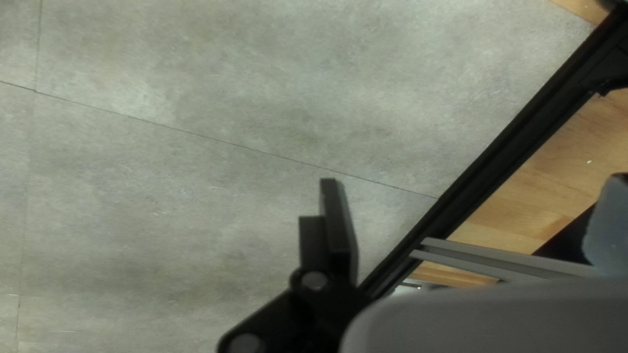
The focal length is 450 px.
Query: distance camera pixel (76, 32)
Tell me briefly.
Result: Looking through the camera, pixel (76, 32) is about 24.6 cm away.
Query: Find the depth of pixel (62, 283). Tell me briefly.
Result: By my estimate, pixel (62, 283) is 39.4 cm from the camera.
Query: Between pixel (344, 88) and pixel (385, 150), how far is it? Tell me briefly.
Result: The Euclidean distance from pixel (385, 150) to pixel (344, 88) measures 6.6 cm.
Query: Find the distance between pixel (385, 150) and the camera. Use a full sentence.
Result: Seen from the camera, pixel (385, 150) lies at a depth of 33.7 cm.
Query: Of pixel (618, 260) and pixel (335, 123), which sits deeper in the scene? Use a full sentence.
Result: In this photo, of pixel (618, 260) and pixel (335, 123), the more distant one is pixel (335, 123).
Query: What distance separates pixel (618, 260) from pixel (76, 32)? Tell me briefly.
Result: Pixel (618, 260) and pixel (76, 32) are 26.8 cm apart.
